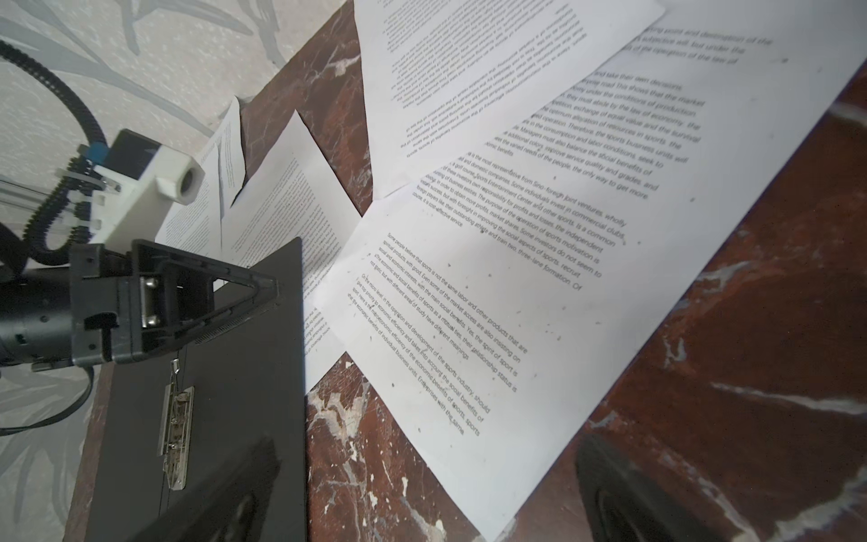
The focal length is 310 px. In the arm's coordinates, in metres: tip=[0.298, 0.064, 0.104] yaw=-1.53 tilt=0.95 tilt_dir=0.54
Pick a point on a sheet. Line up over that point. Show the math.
Sheet: at (504, 281)
Spot straight below the gripper: (512, 420)
Error right in the picture ≈ 0.003 m
Error up in the picture ≈ 0.074 m
Picture right, in the arm's axes = (cos(yaw), sin(yaw)) = (cos(-1.53), sin(-1.53)) = (0.041, -0.999)
Picture up, in the arm's axes = (-sin(yaw), cos(yaw)) = (0.999, 0.041)
Move = error right * picture right + error up * picture up = 0.003 * (0.041, -0.999) + 0.074 * (0.999, 0.041) = (0.074, 0.000) m
Target = tip + move = (0.298, 0.064) + (0.074, 0.000) = (0.372, 0.064) m
Distance to move = sqrt(0.074^2 + 0.000^2) = 0.074 m
Already lined up (within 0.02 m)? 0.074 >= 0.02, so no
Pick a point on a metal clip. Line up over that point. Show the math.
Metal clip: at (176, 401)
Spot straight below the gripper: (512, 420)
Error right in the picture ≈ -0.411 m
Error up in the picture ≈ 0.003 m
Picture right, in the arm's axes = (cos(yaw), sin(yaw)) = (cos(-1.53), sin(-1.53)) = (0.041, -0.999)
Picture up, in the arm's axes = (-sin(yaw), cos(yaw)) = (0.999, 0.041)
Move = error right * picture right + error up * picture up = -0.411 * (0.041, -0.999) + 0.003 * (0.999, 0.041) = (-0.014, 0.411) m
Target = tip + move = (0.298, 0.064) + (-0.014, 0.411) = (0.284, 0.475) m
Distance to move = sqrt((-0.014)^2 + 0.411^2) = 0.411 m
Already lined up (within 0.02 m)? 0.411 >= 0.02, so no
